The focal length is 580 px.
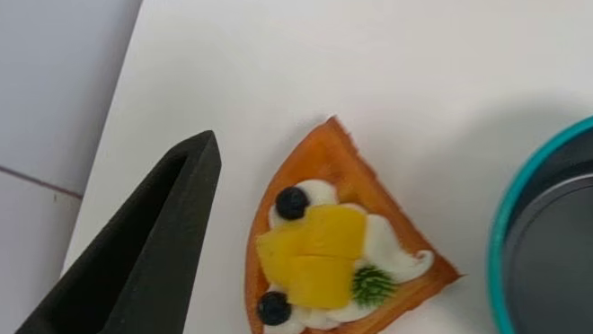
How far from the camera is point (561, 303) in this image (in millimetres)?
224

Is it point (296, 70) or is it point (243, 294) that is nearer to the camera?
point (243, 294)

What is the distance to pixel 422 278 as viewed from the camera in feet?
0.70

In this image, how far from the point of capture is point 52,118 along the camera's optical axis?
0.31m

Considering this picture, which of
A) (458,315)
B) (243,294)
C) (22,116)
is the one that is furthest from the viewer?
(22,116)

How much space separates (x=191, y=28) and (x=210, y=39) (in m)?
0.01

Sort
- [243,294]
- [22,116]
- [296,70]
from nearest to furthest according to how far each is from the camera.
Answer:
[243,294], [296,70], [22,116]

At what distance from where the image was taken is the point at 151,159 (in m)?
0.29

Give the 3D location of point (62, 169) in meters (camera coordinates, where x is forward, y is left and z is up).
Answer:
(0.300, 0.110, -0.001)

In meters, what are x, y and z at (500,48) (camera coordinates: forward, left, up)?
(0.265, -0.097, 0.057)

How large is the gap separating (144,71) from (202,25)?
0.04m

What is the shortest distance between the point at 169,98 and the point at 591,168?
7.92 inches

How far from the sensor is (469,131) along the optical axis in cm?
25.7

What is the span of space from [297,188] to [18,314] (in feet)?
0.50

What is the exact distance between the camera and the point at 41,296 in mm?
287

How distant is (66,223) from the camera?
0.980 ft

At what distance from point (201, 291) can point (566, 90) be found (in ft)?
0.62

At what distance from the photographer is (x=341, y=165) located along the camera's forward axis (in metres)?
0.23

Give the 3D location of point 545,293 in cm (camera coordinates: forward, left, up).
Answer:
(22.7, -10.3, -5.3)

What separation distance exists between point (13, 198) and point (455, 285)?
8.30 inches

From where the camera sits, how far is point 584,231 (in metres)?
0.23

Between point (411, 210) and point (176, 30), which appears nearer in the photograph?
point (411, 210)

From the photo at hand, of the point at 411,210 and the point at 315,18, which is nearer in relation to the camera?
the point at 411,210
